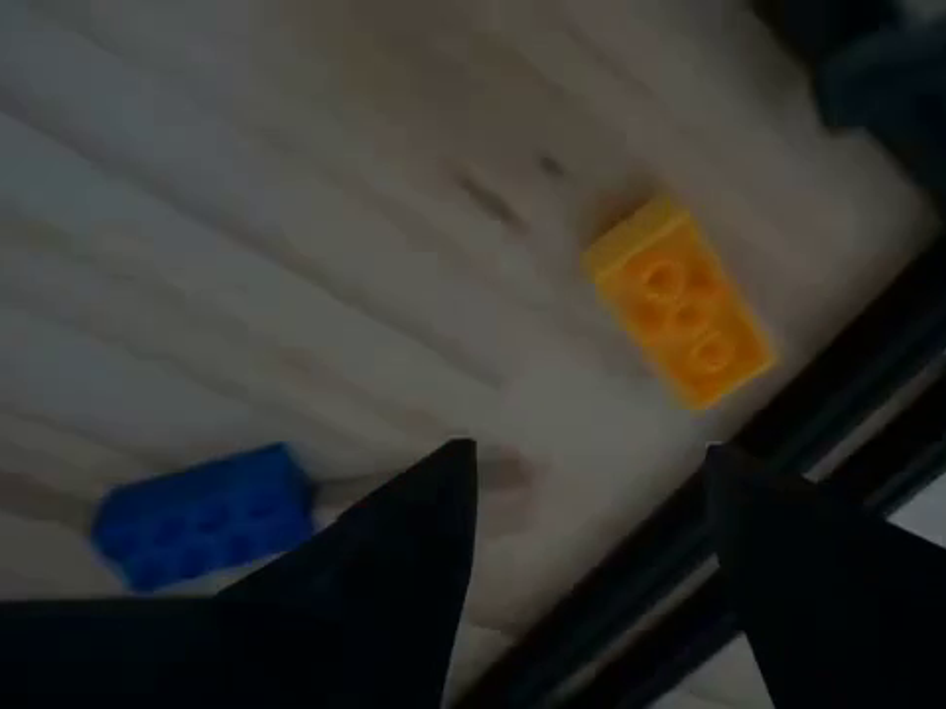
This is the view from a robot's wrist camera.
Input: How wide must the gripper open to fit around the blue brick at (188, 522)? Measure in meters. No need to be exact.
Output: 0.04 m
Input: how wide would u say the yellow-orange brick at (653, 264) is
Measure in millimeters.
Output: 32 mm
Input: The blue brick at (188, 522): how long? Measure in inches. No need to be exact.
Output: 3 in
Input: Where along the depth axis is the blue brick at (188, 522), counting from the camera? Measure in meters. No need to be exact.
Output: 0.21 m
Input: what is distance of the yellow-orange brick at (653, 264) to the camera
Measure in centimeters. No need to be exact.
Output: 19 cm
